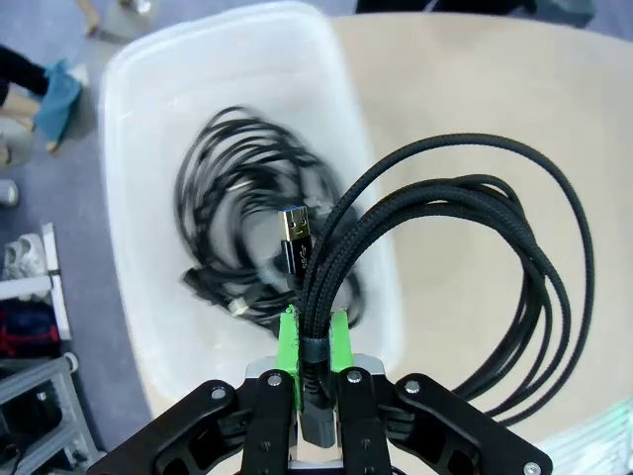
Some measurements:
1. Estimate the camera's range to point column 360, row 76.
38.1 cm.
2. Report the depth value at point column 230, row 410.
9.6 cm.
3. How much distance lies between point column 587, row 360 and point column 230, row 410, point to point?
51.5 cm.
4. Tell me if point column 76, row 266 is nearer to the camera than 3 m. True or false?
True.
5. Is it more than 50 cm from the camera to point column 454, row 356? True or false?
False.
